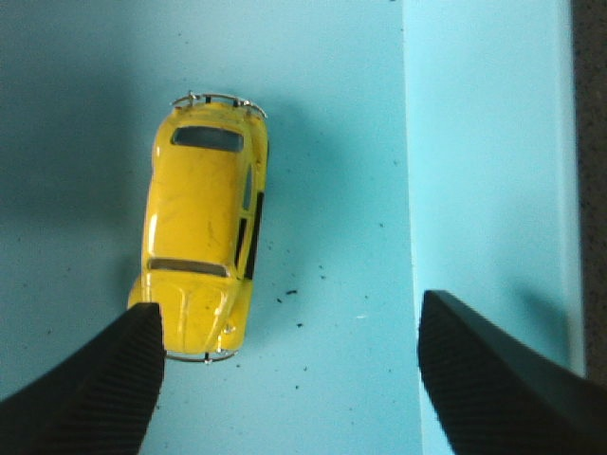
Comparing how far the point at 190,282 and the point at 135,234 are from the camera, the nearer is the point at 190,282.
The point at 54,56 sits 205 mm from the camera.
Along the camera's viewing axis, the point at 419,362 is 114 mm out.
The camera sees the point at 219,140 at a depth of 172 mm.
